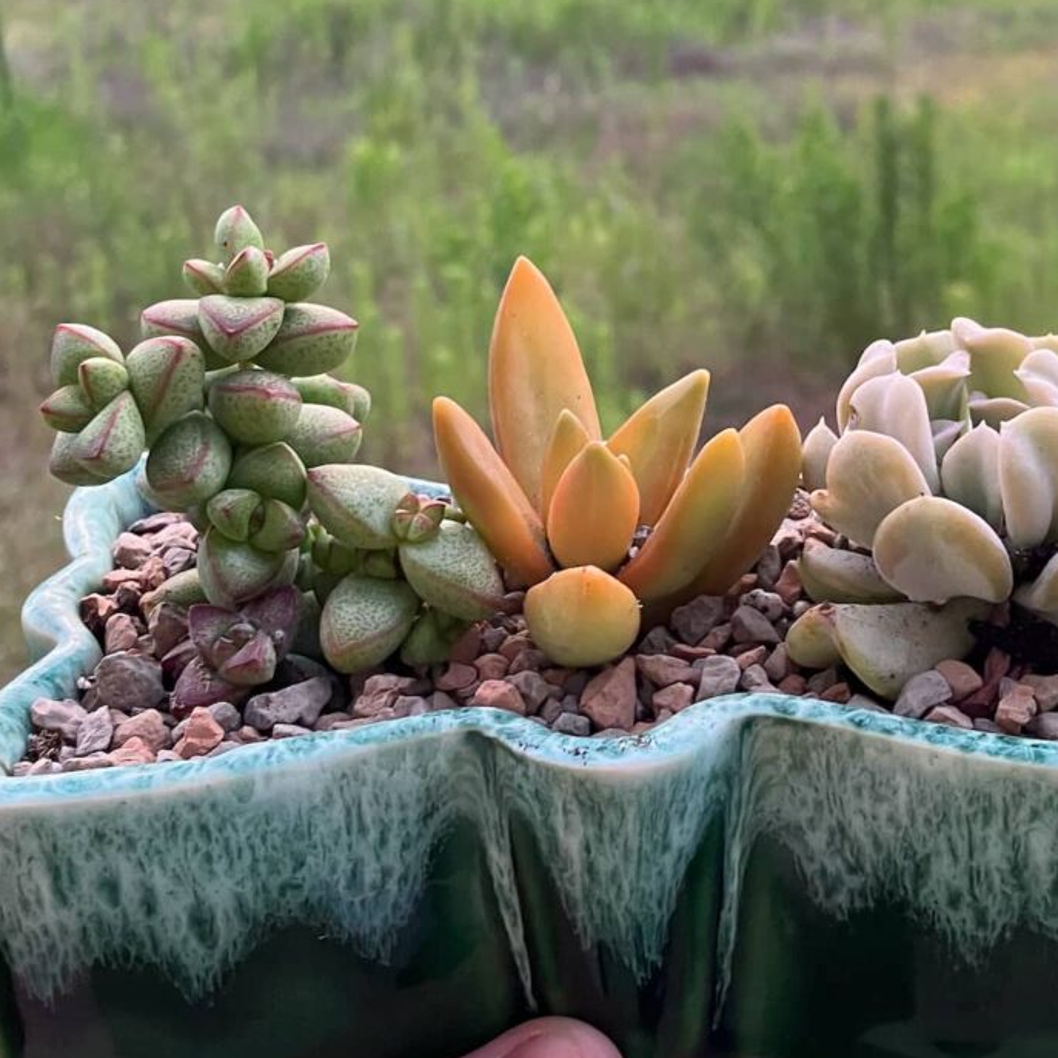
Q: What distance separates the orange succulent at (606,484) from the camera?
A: 34.4 centimeters
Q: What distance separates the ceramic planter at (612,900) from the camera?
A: 33.5 centimeters
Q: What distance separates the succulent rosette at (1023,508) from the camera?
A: 33.3 centimeters
